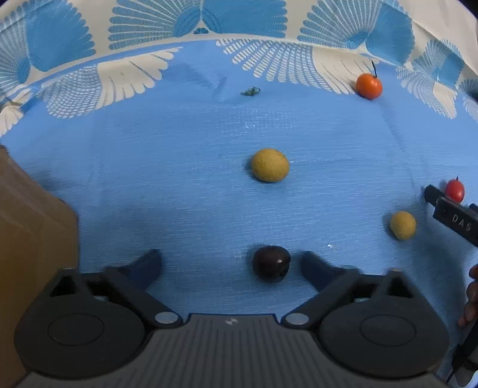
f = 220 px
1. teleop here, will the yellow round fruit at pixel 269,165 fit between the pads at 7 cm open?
yes
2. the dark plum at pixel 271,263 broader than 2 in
no
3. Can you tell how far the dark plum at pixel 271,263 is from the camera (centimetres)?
13.4 cm
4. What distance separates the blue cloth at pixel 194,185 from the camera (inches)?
6.8 in
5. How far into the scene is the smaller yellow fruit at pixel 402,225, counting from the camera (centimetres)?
15.1 cm
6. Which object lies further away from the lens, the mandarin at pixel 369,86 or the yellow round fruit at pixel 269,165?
the mandarin
